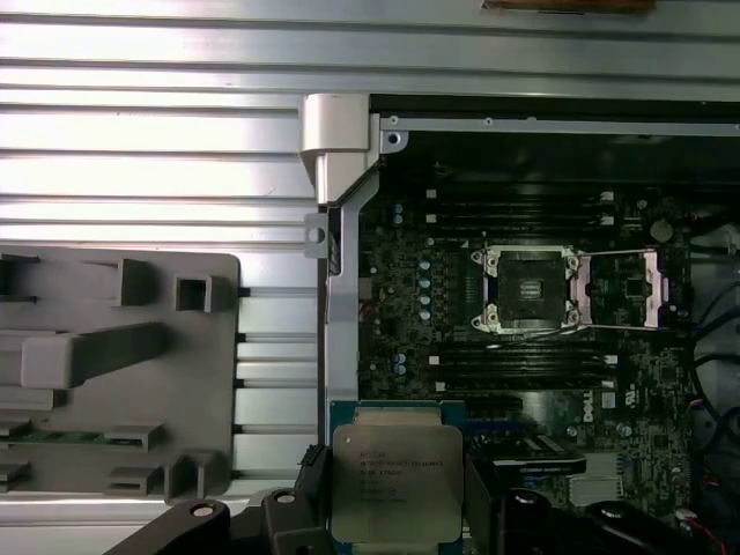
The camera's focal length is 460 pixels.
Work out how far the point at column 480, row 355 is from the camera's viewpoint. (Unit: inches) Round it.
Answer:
15 inches
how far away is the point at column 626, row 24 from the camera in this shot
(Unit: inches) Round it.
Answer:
17 inches
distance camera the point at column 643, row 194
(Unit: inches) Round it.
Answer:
16 inches
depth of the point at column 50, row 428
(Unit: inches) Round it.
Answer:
15 inches
